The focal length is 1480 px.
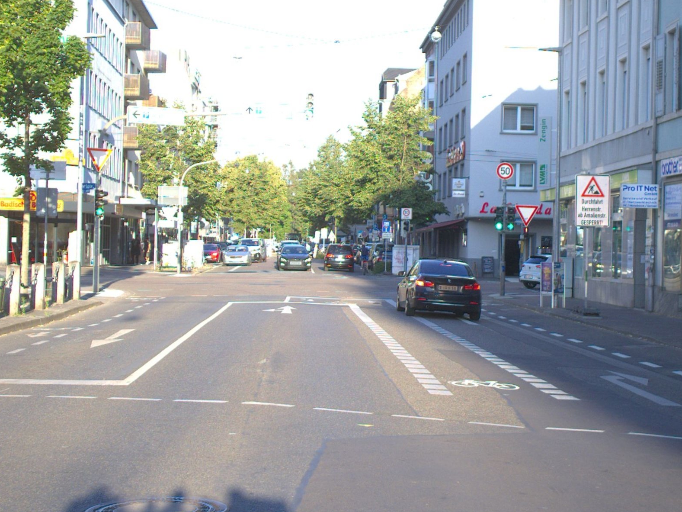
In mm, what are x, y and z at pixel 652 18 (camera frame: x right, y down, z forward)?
(8542, -6463, 40653)

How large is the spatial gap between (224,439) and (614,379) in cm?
910

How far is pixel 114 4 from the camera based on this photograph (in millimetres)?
76681

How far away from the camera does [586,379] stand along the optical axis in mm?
18884

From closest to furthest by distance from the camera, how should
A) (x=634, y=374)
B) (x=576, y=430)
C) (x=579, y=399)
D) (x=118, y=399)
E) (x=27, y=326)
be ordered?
1. (x=576, y=430)
2. (x=118, y=399)
3. (x=579, y=399)
4. (x=634, y=374)
5. (x=27, y=326)

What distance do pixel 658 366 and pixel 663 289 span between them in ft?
53.6

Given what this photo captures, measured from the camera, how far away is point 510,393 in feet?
54.1

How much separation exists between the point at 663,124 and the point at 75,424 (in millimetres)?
28826

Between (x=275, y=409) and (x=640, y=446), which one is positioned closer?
(x=640, y=446)

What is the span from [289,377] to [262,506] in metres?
8.24

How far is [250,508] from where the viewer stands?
27.3ft

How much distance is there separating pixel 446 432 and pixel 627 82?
3284cm

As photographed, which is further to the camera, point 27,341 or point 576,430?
point 27,341

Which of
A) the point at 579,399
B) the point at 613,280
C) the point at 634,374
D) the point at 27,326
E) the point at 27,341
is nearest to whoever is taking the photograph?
the point at 579,399

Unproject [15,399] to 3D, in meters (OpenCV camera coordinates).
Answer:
(-3.19, 1.39, 14.49)

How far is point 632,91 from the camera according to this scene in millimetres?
43065

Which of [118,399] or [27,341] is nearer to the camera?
[118,399]

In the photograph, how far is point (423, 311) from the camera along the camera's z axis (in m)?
35.4

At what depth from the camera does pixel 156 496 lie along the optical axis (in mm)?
8800

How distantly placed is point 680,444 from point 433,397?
3.63m

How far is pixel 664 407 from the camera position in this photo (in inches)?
620

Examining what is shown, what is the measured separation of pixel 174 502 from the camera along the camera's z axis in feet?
27.7

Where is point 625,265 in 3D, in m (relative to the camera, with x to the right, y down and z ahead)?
(8.27, 0.27, 43.22)
